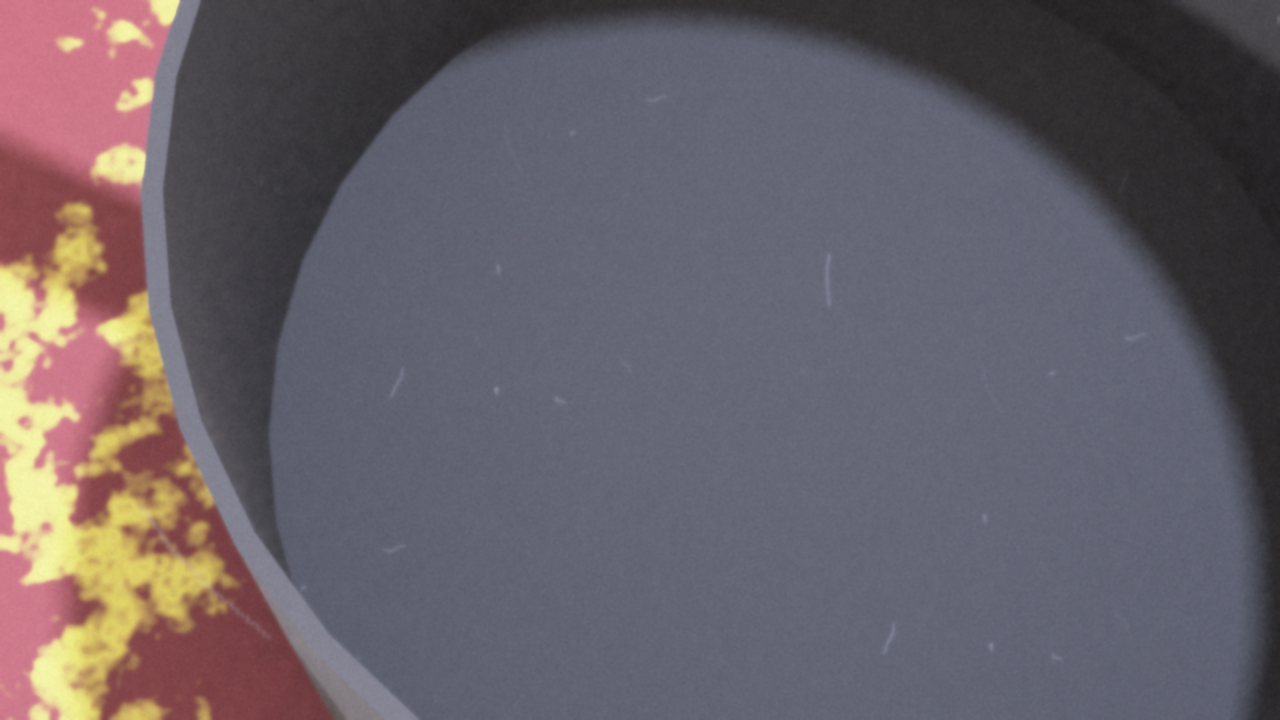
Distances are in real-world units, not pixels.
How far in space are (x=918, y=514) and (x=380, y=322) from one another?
0.101 metres

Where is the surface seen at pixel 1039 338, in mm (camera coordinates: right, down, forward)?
(72, -4, 478)

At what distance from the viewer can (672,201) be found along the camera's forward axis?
48.4cm

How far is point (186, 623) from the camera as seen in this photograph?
0.460m

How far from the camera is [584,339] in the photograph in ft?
1.559

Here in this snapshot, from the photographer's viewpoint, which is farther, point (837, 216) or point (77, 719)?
point (837, 216)

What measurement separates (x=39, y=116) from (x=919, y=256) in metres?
0.164

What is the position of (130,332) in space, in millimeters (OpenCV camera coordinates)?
(-91, -5, 477)

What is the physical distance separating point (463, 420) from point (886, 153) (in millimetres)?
93

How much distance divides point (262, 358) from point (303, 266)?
2.8 cm

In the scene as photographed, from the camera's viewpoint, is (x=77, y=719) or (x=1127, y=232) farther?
(x=1127, y=232)

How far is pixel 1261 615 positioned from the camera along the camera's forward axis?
462 millimetres

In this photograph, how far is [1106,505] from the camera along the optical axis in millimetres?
468

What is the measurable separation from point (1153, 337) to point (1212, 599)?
0.160ft

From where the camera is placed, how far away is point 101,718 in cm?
45.5

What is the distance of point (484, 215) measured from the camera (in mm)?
482

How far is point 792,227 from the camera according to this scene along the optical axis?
483mm

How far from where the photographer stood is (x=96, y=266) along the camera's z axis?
0.481 m

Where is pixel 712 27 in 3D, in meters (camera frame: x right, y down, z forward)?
(0.014, -0.062, 0.496)

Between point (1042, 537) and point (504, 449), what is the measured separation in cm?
9.6
